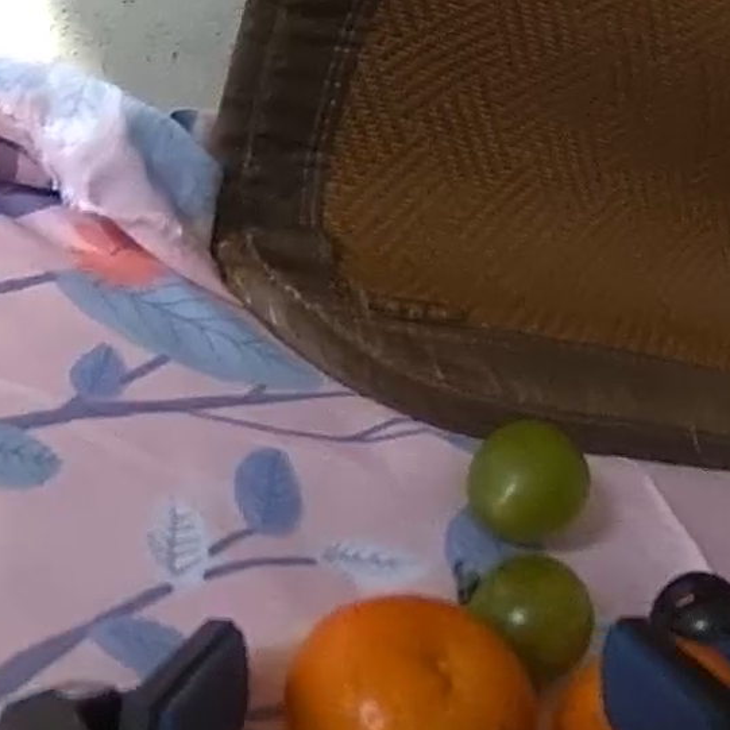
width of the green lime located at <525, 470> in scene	3 centimeters.
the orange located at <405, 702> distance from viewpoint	15 centimeters.
